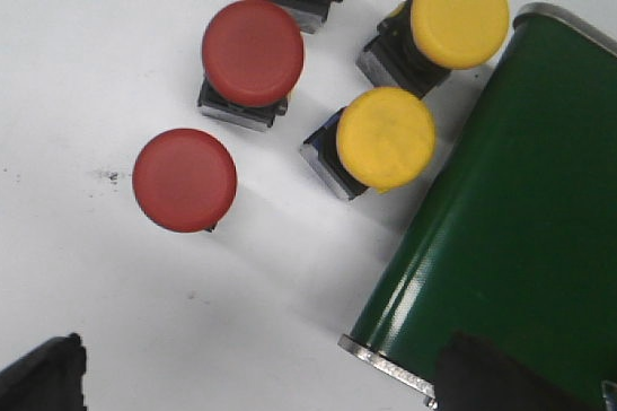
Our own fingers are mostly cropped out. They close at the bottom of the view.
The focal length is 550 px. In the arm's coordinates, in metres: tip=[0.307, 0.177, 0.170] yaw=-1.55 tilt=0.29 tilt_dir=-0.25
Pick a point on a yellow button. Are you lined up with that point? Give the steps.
Yellow button: at (385, 130)
Going straight down, the gripper lands at: (230, 288)
Offset right in the image: about 0.053 m
Offset up in the image: about 0.072 m
Image right, in the arm's axes = (cos(yaw), sin(yaw)) = (cos(-1.55), sin(-1.55)) = (0.021, -1.000)
Image up, in the arm's axes = (-sin(yaw), cos(yaw)) = (1.000, 0.021)
Move = offset right * image right + offset up * image up = 0.053 * (0.021, -1.000) + 0.072 * (1.000, 0.021) = (0.073, -0.051) m
Goal = tip + move = (0.307, 0.177) + (0.073, -0.051) = (0.380, 0.126) m
Distance to move = sqrt(0.073^2 + (-0.051)^2) = 0.089 m
Lined up (within 0.02 m)? 0.089 >= 0.02, so no
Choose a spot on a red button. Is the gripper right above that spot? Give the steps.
Red button: at (253, 47)
Going straight down, the gripper lands at: (230, 288)
Offset right in the image: about 0.002 m
Offset up in the image: about 0.099 m
Image right, in the arm's axes = (cos(yaw), sin(yaw)) = (cos(-1.55), sin(-1.55)) = (0.021, -1.000)
Image up, in the arm's axes = (-sin(yaw), cos(yaw)) = (1.000, 0.021)
Move = offset right * image right + offset up * image up = 0.002 * (0.021, -1.000) + 0.099 * (1.000, 0.021) = (0.099, 0.000) m
Goal = tip + move = (0.307, 0.177) + (0.099, 0.000) = (0.406, 0.177) m
Distance to move = sqrt(0.099^2 + 0.000^2) = 0.099 m
Lined up (within 0.02 m)? 0.099 >= 0.02, so no
